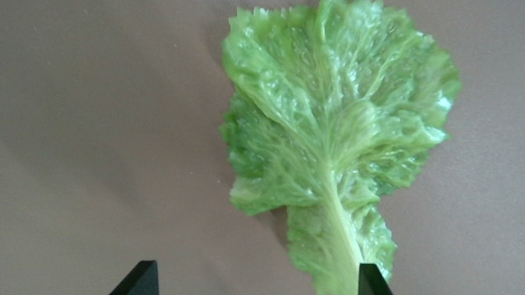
Is the fingertip distance to the lettuce seen at (x=343, y=99) shorter than 5 centimetres? (yes/no)
Answer:
No.
